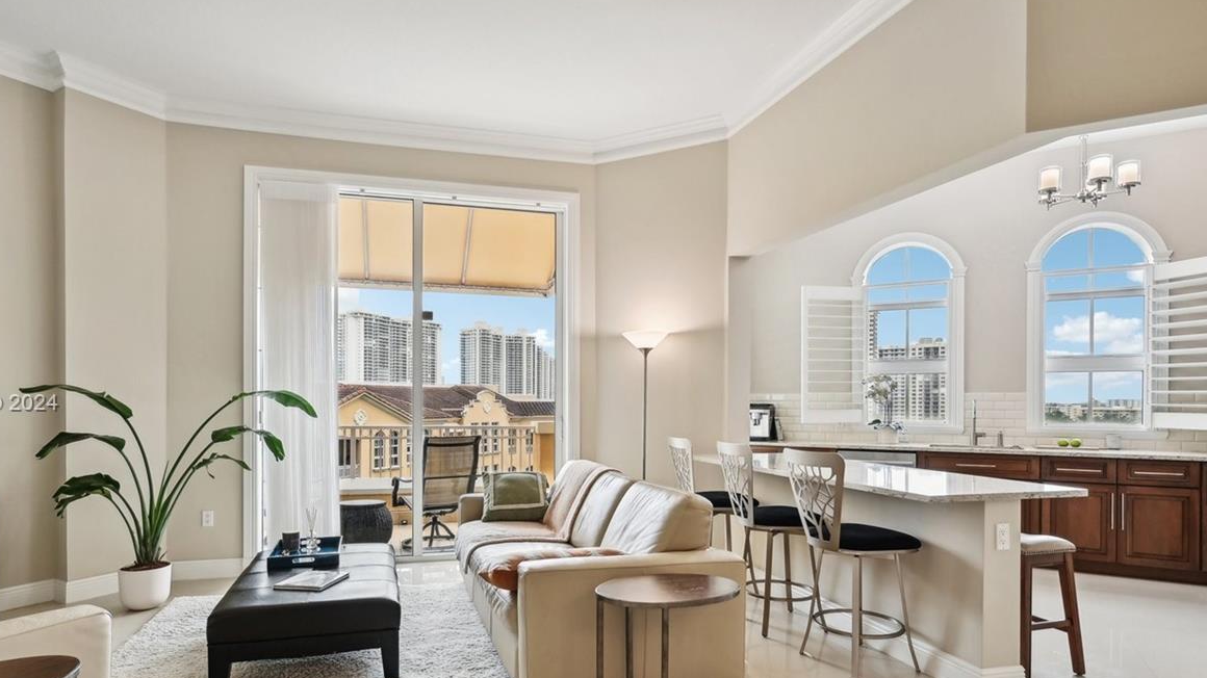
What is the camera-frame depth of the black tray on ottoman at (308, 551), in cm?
361.1
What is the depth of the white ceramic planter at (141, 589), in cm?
432.4
